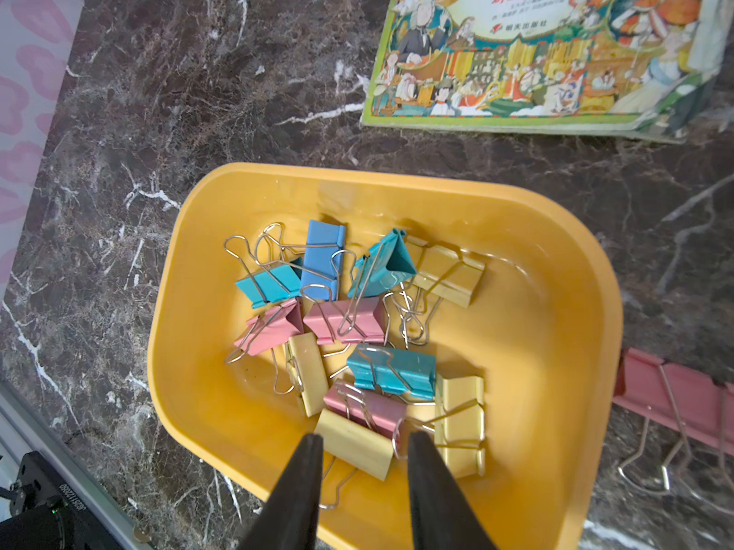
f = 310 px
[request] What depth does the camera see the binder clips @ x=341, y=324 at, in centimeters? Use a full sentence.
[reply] The distance from the camera to the binder clips @ x=341, y=324 is 20.7 centimeters.
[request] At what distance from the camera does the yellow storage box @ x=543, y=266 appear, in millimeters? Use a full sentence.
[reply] The yellow storage box @ x=543, y=266 has a depth from the camera of 164 millimeters.
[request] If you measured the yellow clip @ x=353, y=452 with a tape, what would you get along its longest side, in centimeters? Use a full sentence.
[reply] A ruler laid along the yellow clip @ x=353, y=452 would read about 5.0 centimeters.
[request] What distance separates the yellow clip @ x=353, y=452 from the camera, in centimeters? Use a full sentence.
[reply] Looking through the camera, the yellow clip @ x=353, y=452 is about 18.4 centimeters away.
